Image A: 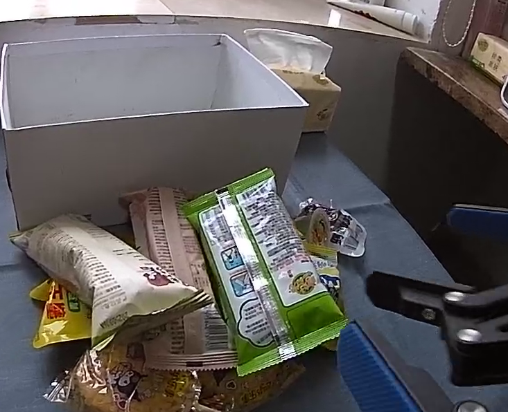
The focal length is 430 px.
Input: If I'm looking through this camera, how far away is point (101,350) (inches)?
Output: 10.5 inches
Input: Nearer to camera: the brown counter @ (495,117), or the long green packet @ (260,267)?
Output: the long green packet
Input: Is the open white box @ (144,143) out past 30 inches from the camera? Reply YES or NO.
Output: NO
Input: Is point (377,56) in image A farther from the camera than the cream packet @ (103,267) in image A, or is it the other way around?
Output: point (377,56) in image A
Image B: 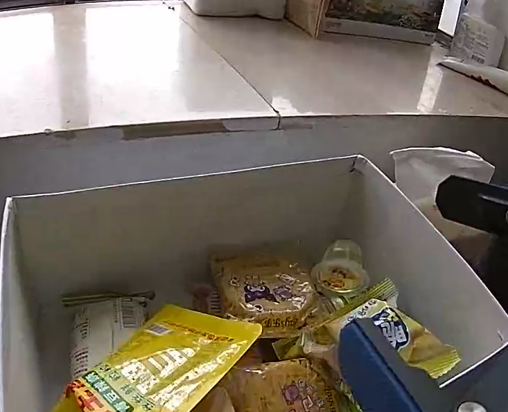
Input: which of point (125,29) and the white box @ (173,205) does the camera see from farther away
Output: point (125,29)
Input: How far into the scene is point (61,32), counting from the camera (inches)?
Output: 21.1 inches
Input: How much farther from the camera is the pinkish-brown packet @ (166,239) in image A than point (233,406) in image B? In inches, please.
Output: 3.4 inches
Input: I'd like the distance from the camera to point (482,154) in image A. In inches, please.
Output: 47.6 inches
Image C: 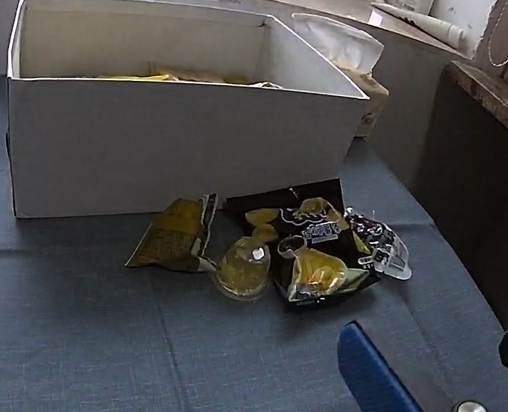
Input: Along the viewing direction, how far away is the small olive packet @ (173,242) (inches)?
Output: 11.3 inches
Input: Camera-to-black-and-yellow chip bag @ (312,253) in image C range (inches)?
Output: 12.8 inches
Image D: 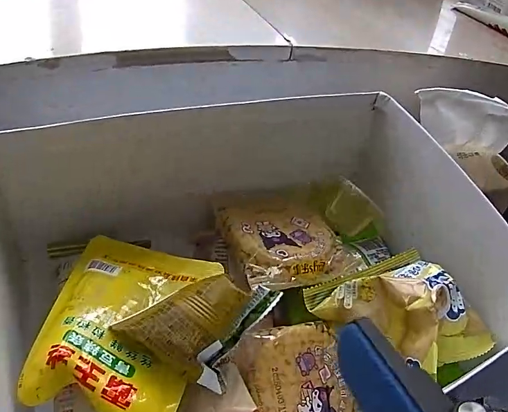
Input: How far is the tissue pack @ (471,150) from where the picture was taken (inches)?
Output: 13.8 inches
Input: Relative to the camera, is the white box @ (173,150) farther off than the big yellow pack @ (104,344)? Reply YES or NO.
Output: YES
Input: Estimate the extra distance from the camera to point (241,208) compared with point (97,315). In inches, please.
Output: 3.6 inches
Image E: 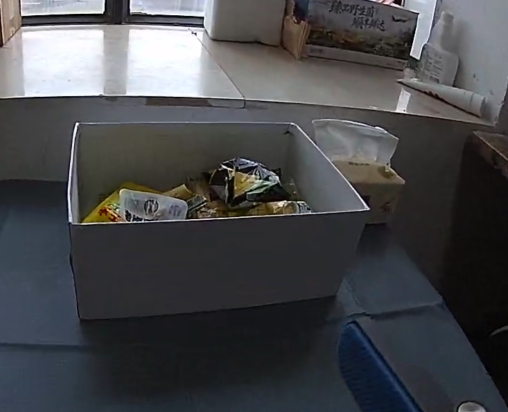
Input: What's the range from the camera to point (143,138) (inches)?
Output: 20.2 inches
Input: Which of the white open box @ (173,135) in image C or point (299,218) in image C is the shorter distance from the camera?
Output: the white open box @ (173,135) in image C
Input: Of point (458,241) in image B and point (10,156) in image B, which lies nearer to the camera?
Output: point (10,156) in image B
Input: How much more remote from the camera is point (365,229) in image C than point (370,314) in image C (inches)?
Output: 2.3 inches
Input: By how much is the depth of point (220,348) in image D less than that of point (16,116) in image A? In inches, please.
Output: 10.2 inches
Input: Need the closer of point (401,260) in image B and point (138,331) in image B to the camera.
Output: point (138,331) in image B
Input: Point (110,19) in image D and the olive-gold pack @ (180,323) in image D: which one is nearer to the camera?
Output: the olive-gold pack @ (180,323) in image D
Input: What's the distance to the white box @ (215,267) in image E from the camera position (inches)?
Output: 15.5 inches
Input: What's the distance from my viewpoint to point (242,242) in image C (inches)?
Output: 12.4 inches
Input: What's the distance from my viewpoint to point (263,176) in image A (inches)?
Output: 13.7 inches
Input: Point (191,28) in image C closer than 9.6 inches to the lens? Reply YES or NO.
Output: NO
